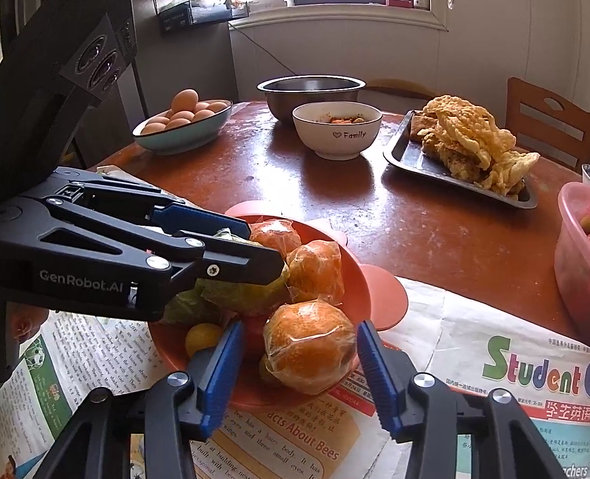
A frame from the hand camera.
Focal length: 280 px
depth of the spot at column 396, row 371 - 8 centimeters.
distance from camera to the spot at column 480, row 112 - 27 centimeters.
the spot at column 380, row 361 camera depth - 9 centimeters.
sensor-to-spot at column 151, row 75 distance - 69 centimeters.
